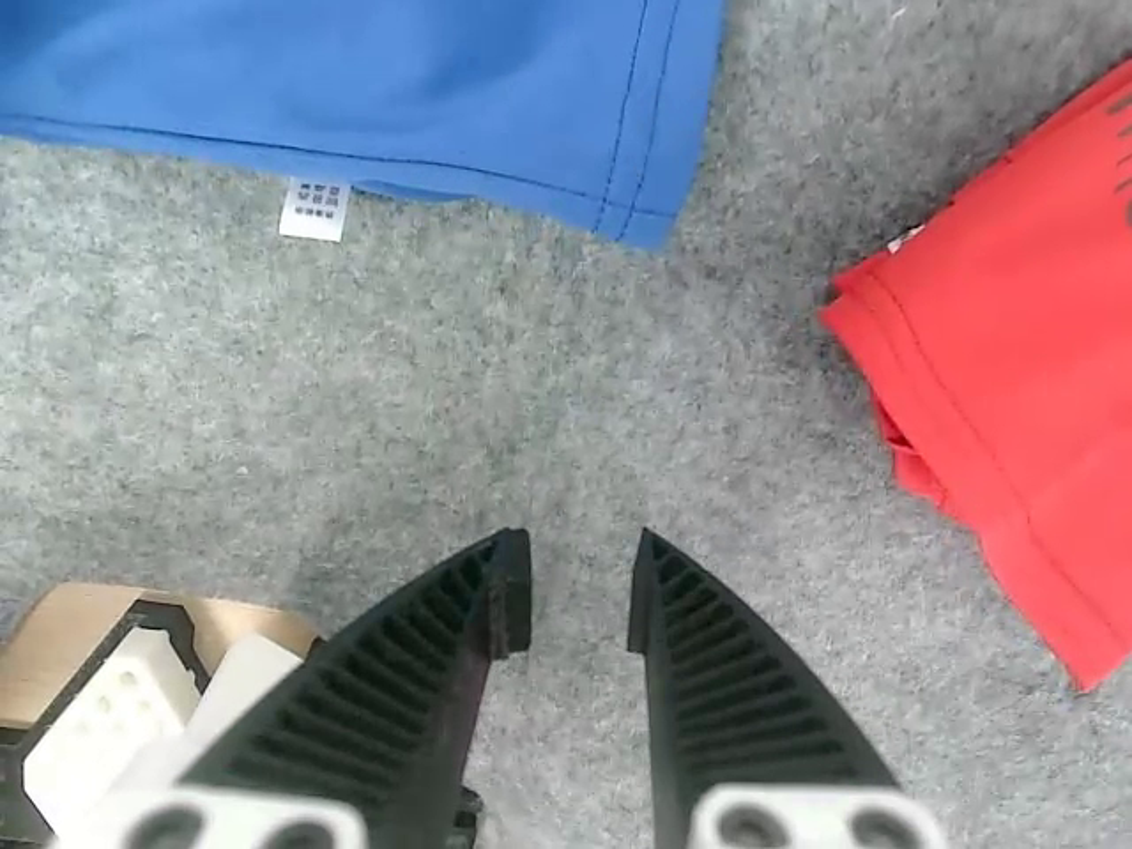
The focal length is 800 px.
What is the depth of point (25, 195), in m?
0.19
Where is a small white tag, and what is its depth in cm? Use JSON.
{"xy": [315, 206], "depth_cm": 20.1}
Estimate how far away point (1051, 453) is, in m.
0.21
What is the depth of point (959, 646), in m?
0.26
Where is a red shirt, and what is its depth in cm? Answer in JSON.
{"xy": [1007, 407], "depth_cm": 20.8}
